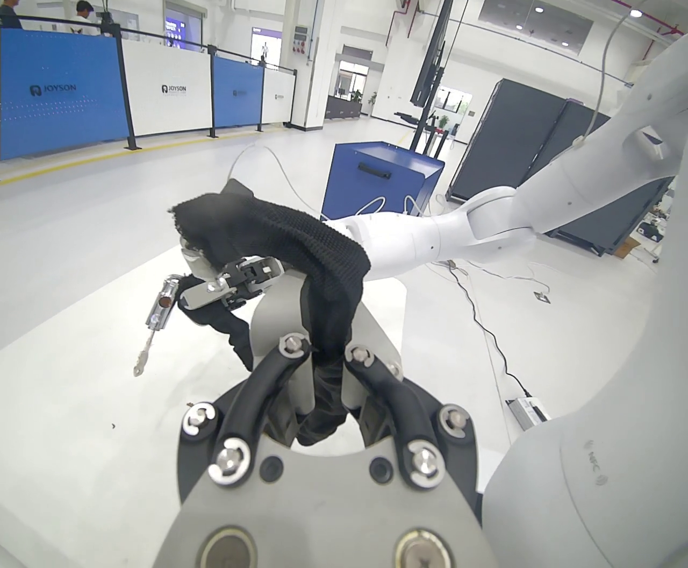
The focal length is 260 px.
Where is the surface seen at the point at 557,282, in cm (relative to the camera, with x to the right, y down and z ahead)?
(233.4, -6.1, 251.8)

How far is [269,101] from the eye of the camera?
4615mm

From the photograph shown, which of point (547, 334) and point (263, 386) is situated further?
point (547, 334)

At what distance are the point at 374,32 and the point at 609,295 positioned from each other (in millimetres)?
6413

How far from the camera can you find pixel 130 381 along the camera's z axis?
36.3cm

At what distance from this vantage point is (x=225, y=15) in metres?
4.439

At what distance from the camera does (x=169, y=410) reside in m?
0.346

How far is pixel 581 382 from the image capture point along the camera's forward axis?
4.822 ft

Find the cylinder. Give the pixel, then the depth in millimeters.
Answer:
(163, 302), 244 millimeters

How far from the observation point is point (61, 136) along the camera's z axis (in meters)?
2.113

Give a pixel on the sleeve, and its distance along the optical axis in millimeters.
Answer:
[300, 236], 109 millimeters

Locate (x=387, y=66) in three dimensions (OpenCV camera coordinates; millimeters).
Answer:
(1263, -4807, 5365)

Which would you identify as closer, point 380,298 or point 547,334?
point 380,298

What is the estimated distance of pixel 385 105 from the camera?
18.767 ft

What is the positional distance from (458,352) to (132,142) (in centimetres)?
377.5

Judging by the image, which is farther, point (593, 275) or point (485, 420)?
point (593, 275)

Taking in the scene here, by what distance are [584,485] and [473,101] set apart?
6639 mm

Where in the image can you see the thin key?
[143, 359]

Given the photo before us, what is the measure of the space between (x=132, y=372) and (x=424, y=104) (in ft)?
8.768

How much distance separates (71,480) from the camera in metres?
0.256
